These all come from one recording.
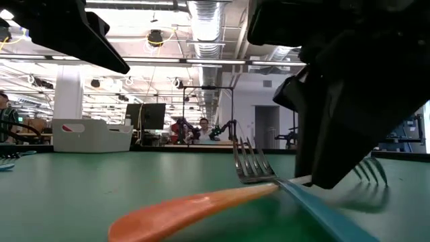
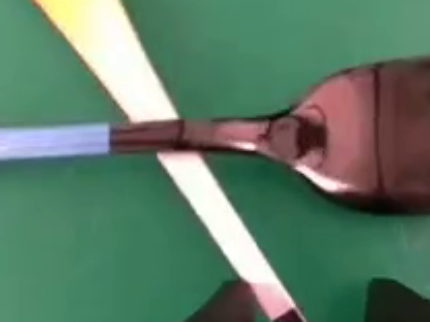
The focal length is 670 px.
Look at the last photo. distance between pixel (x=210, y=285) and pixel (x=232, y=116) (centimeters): 2.7
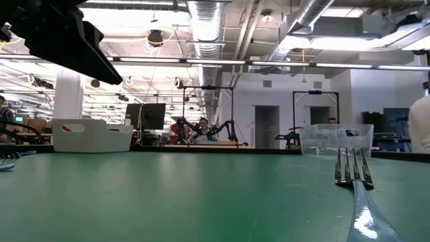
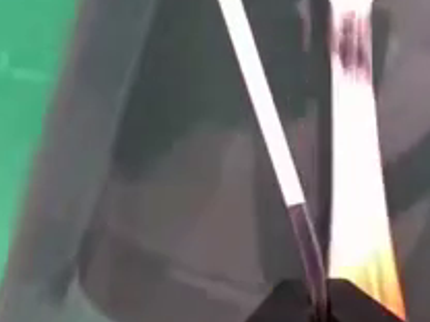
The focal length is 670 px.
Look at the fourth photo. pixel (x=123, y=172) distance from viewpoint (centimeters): 20.6
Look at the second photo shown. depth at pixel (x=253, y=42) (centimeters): 10.8
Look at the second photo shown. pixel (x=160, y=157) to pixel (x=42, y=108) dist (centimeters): 2.2
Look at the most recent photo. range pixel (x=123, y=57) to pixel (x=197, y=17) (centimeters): 2.4
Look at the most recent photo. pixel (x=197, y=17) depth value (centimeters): 19.1
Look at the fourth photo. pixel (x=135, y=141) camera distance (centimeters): 20.3
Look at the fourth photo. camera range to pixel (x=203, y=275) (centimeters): 21.7
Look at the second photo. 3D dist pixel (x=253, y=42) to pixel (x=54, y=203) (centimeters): 4.2
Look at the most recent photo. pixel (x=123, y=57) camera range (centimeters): 19.5
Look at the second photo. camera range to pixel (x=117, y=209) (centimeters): 10.9
